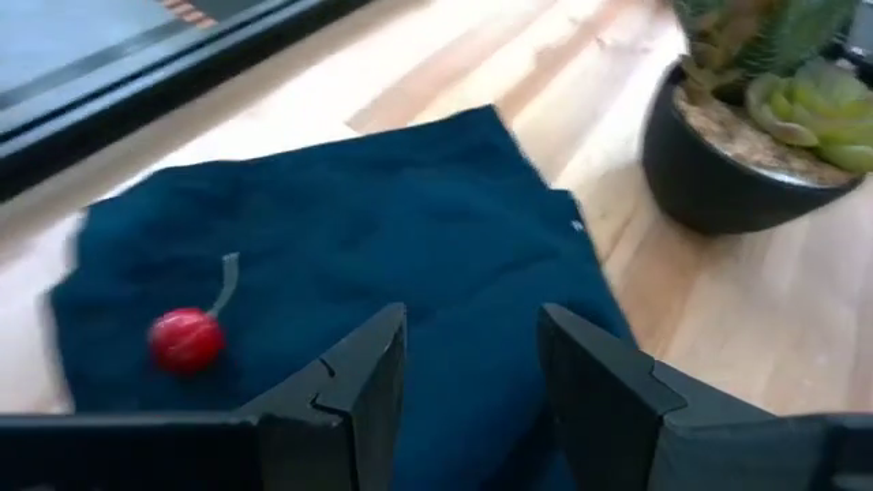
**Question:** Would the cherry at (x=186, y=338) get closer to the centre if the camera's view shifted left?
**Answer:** yes

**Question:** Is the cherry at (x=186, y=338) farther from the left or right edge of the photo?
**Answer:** right

